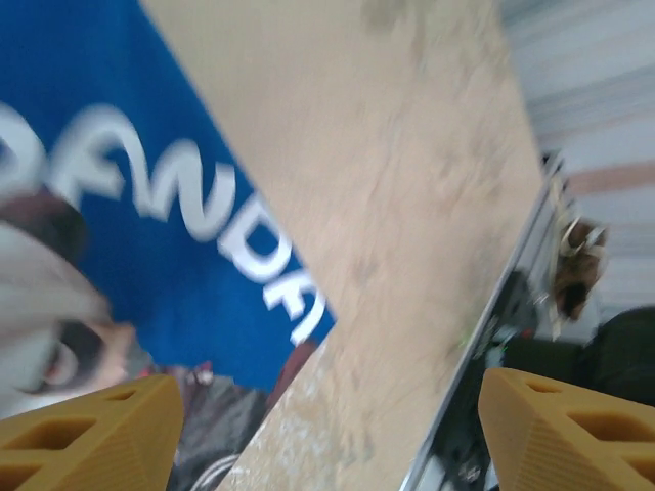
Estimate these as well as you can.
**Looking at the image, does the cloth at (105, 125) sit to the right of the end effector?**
no

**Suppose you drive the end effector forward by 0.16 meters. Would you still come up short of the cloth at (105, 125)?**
no

